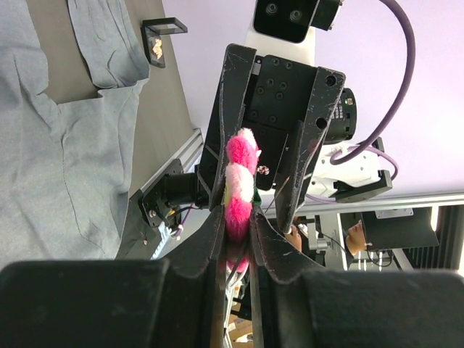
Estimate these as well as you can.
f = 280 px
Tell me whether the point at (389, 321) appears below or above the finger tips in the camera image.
The point at (389, 321) appears below the finger tips in the camera image.
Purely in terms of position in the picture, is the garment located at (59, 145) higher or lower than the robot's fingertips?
The garment located at (59, 145) is higher in the picture.
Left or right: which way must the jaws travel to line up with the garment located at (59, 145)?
Looks like left.
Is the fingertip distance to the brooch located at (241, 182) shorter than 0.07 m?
yes
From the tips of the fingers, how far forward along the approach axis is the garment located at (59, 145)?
151 mm or so.
